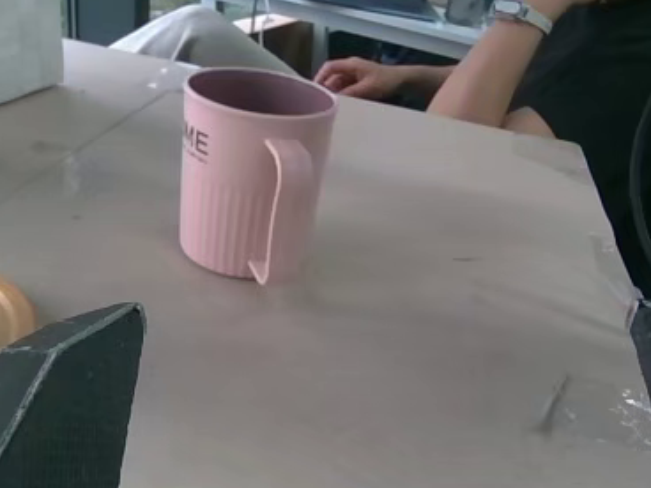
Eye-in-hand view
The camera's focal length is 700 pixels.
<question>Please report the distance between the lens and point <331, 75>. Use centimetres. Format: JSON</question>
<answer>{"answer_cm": 108.3}</answer>
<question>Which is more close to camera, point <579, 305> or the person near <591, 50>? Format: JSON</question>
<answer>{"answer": "point <579, 305>"}</answer>
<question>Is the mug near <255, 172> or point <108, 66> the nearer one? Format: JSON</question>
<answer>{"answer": "mug near <255, 172>"}</answer>
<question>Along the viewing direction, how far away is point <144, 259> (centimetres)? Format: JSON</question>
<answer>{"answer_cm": 38.6}</answer>
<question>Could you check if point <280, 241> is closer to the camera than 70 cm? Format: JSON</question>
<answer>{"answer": true}</answer>
